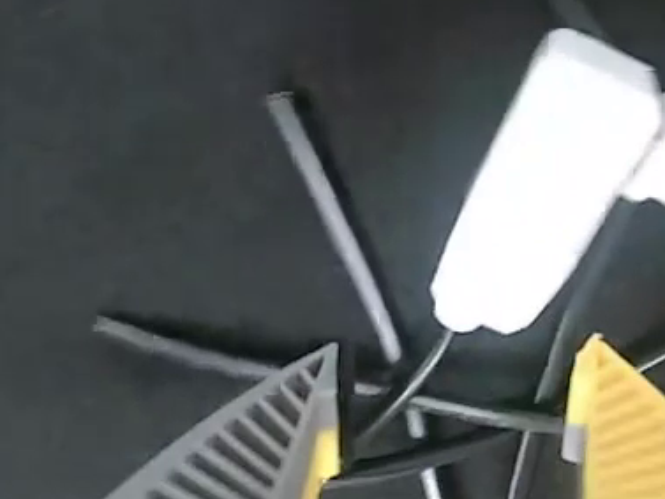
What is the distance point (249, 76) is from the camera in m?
0.157

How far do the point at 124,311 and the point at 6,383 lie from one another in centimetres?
3.5

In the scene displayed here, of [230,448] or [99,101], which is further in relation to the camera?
[99,101]

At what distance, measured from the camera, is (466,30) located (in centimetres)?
14.9

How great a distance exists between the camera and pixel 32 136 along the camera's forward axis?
6.57 inches

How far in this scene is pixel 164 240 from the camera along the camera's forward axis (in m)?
0.173

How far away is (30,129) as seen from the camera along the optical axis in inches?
6.55

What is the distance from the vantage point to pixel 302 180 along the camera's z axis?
0.164m

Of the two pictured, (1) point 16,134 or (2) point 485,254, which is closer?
(2) point 485,254

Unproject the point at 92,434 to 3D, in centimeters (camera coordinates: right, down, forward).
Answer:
(-5.6, 4.4, 19.4)

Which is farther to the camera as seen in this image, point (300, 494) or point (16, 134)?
point (16, 134)

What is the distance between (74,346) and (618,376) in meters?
0.121

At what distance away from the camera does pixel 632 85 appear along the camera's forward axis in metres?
0.117

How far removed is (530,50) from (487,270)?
0.045m

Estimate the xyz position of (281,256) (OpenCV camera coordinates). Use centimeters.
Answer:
(-1.1, 0.1, 17.1)

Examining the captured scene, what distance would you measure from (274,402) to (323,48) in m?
0.072

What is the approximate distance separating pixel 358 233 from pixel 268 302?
0.085 ft

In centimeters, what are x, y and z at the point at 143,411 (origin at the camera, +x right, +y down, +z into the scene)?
(-4.4, 3.8, 19.0)

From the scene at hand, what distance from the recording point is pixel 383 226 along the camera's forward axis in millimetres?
166

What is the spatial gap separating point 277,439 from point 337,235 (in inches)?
2.59

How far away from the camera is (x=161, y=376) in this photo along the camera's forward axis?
0.610 ft

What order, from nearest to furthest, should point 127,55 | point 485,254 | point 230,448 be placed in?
point 230,448
point 485,254
point 127,55

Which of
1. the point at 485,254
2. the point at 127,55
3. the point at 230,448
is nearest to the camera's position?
the point at 230,448
